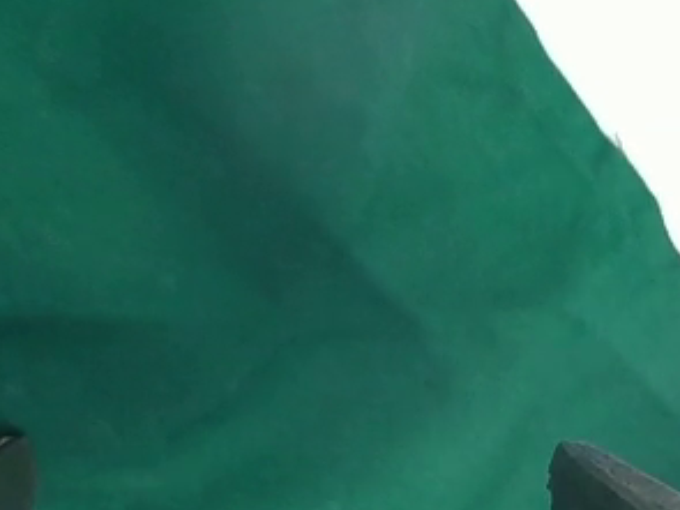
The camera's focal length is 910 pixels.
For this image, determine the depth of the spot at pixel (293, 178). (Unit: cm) The camera is 14.8 cm from the spot at pixel (293, 178).
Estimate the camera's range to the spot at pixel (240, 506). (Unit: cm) About 16.4 cm from the camera.
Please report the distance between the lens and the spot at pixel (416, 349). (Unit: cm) About 16.9 cm.
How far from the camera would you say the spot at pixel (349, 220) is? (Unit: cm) Its depth is about 15.5 cm.
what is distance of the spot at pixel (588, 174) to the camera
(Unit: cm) The spot at pixel (588, 174) sits about 17.3 cm away.
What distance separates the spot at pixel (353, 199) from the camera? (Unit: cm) About 15.4 cm.
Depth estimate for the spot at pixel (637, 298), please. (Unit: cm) Looks like 18.9 cm.
